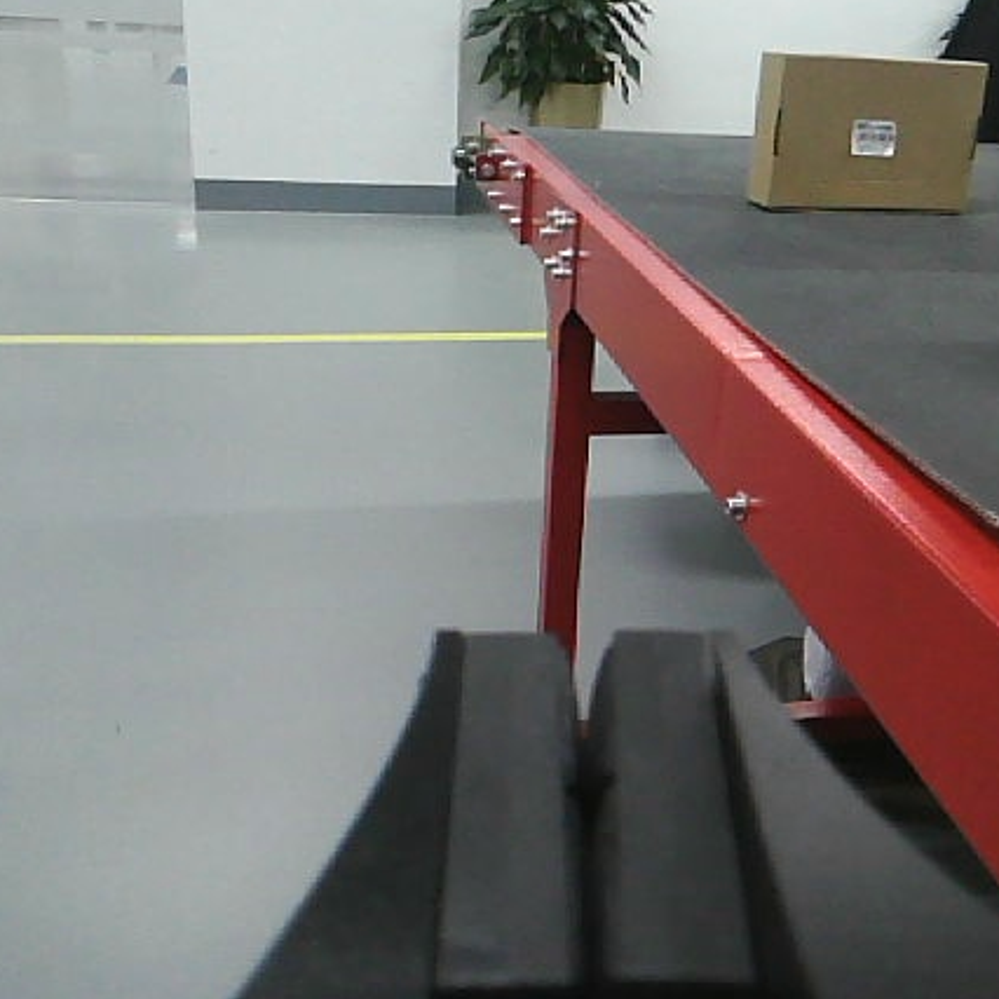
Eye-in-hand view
Input: How far into the scene is the larger cardboard box at x=857, y=132, counting from the camera? Tell me briefly.
Output: Looks like 1004 millimeters.
Input: Confirm or deny: the larger cardboard box at x=857, y=132 is wider than 200 millimeters.
Output: no
Input: Can you estimate how long the larger cardboard box at x=857, y=132 is? Tell me briefly.
Output: Approximately 195 millimeters.
